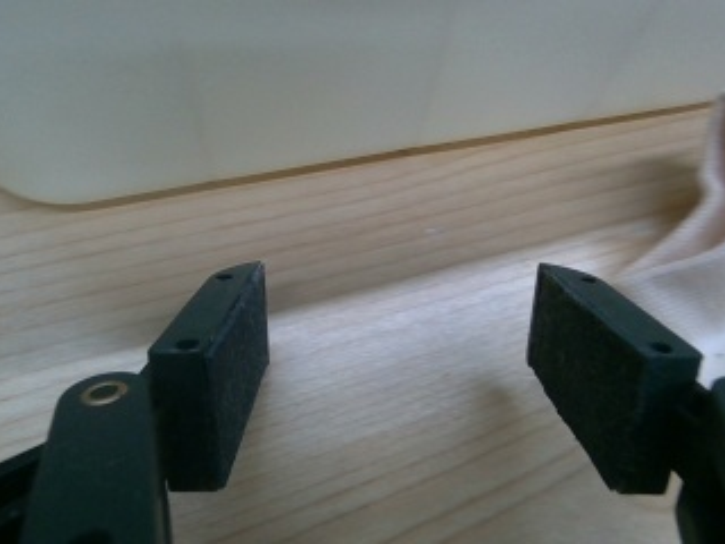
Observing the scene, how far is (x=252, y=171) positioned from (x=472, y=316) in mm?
69

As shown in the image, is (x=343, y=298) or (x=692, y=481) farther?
(x=343, y=298)

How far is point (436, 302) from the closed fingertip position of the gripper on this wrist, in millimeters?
14

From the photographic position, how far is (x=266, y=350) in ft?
0.361

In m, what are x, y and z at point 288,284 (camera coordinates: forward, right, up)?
(0.121, -0.018, -0.003)

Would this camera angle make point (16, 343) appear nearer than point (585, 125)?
Yes

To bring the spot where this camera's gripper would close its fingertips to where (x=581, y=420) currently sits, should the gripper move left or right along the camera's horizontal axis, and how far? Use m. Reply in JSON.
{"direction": "right", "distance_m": 0.028}

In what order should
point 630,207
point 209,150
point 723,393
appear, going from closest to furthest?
point 723,393
point 209,150
point 630,207

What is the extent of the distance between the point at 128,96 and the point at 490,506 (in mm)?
111

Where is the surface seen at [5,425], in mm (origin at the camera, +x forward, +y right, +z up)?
(97, -72, -31)

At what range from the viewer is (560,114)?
0.494 feet

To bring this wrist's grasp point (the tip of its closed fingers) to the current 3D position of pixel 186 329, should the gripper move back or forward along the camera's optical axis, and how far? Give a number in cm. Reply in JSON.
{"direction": "back", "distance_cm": 4.3}

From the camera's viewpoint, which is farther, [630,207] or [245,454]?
[630,207]

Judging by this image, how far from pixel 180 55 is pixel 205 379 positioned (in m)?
0.065

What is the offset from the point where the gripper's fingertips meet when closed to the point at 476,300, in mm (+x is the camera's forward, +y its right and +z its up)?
(11, 21, 0)

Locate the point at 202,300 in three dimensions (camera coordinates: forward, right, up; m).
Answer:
(0.079, -0.026, -0.005)

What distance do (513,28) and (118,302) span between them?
112 mm

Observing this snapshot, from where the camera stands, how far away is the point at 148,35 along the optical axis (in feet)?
0.293

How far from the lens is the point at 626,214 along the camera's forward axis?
0.475ft

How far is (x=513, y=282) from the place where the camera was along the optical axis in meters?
0.128

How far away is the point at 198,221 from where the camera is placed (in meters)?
0.128

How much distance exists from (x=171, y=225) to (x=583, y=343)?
0.100 meters

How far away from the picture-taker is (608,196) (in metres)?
0.148

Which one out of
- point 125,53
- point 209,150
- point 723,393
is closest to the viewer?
point 723,393

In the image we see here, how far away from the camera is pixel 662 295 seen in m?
0.116

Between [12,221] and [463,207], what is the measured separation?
118mm

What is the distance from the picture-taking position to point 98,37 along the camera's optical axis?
87 millimetres
